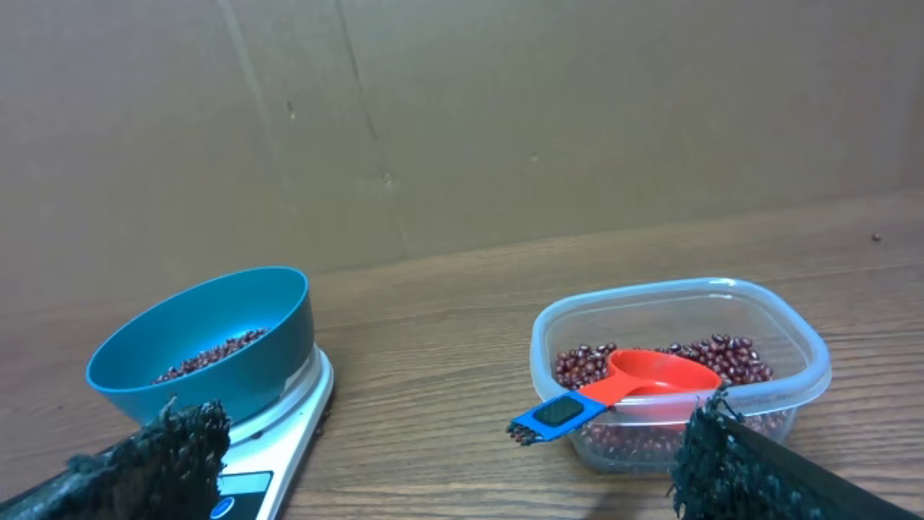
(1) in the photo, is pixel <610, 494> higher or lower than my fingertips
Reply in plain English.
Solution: In the photo, pixel <610, 494> appears lower than the fingertips.
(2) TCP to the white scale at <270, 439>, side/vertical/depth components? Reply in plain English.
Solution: The arm brings its fingertips to the white scale by translating the gripper 14.1 centimetres left, 19.7 centimetres down and 18.7 centimetres forward.
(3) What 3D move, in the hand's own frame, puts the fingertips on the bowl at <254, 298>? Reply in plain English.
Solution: In the end effector's frame, the offset from the fingertips to the bowl at <254, 298> is 19.6 centimetres left, 14.9 centimetres down and 31.6 centimetres forward.
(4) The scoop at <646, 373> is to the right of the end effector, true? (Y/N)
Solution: Y
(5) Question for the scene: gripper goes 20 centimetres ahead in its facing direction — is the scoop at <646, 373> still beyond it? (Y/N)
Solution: N
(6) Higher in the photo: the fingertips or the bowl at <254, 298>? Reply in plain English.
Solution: In the photo, the bowl at <254, 298> appears higher than the fingertips.
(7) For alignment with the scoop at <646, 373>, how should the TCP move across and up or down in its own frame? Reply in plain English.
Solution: The in-plane displacement from the gripper axis to the scoop at <646, 373> amounts to 11.2 centimetres right and 10.9 centimetres down.
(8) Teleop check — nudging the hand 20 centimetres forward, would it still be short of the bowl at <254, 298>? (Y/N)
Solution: Y
